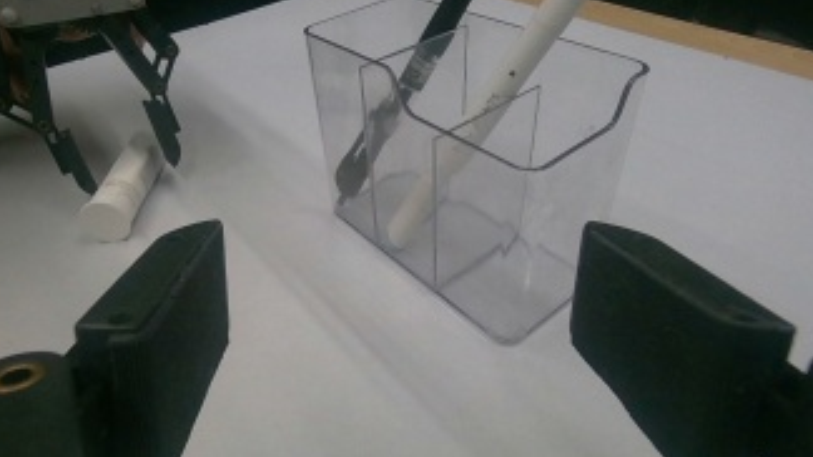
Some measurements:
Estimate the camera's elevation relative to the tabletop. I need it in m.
0.185 metres

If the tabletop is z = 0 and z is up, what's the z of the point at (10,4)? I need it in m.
0.120 metres

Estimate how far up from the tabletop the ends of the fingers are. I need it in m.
0.109 metres

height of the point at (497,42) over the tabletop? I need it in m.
0.093 metres

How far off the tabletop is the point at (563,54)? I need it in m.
0.097 metres

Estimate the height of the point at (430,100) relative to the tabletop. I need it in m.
0.066 metres

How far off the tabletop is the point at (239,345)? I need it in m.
0.000 metres

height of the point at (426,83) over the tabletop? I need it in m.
0.076 metres

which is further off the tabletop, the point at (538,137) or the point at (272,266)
the point at (538,137)

